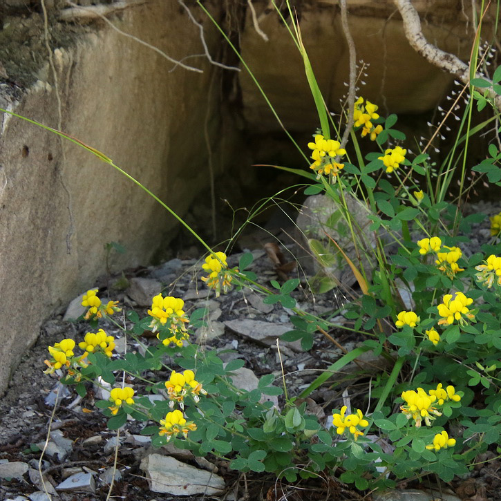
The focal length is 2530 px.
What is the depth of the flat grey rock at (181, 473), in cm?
187.2
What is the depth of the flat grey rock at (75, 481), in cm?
187.0
